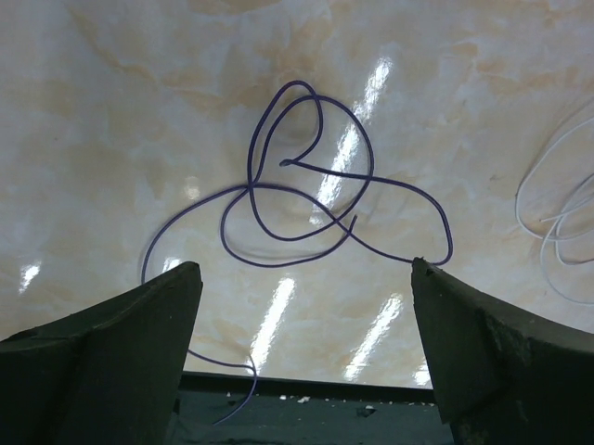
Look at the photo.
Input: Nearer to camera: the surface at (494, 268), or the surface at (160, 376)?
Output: It's the surface at (160, 376).
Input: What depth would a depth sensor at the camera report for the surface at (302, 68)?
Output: Depth: 16.2 centimetres.
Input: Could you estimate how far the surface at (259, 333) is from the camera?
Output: Looks like 24.9 centimetres.
